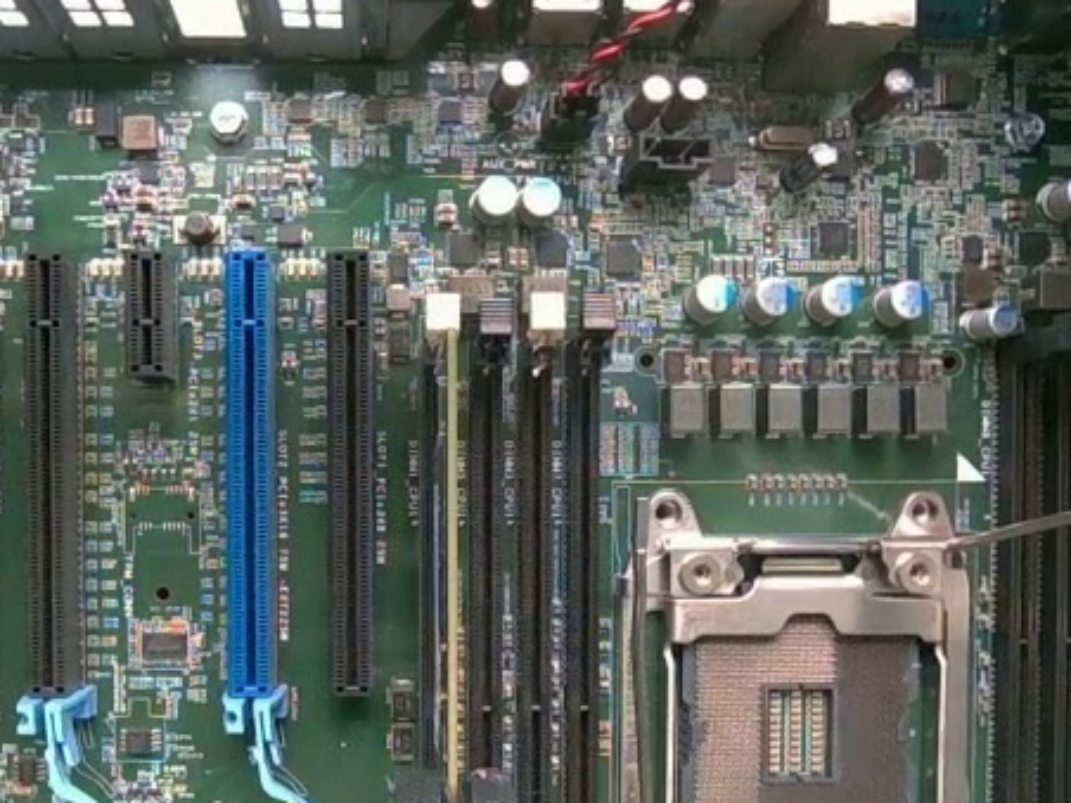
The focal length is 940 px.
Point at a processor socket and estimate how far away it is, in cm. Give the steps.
Pixel: (811, 699)
Edge pixels: (633, 720), (970, 720)
Span in pixels = 970 − 633 = 337 px
Actual span ≈ 7.5 cm
Depth = focal length × actual span ÷ span in pixels = 940 × 7.5 ÷ 337 = 20.9 cm
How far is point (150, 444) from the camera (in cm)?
19.7
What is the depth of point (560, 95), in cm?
18.2
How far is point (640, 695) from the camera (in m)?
0.194
